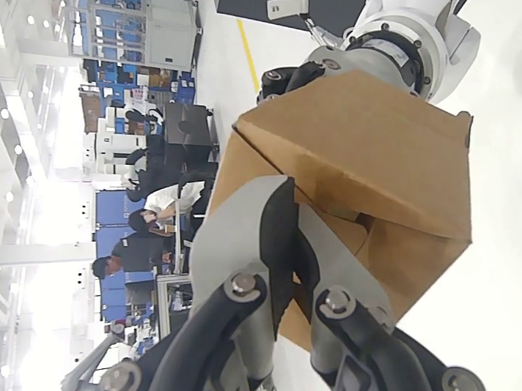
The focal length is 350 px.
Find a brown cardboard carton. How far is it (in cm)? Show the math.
Pixel: (377, 161)
Endpoints: (250, 110), (470, 238)
Size in the image = √((470 - 250)² + (238 - 110)²) = 255 px
Real size ≈ 8.6 cm
Depth = focal length × real size / size in the image = 350 × 8.6 / 255 = 11.8 cm
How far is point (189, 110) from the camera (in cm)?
486.4
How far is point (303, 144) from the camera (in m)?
0.120
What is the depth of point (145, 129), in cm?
475.3
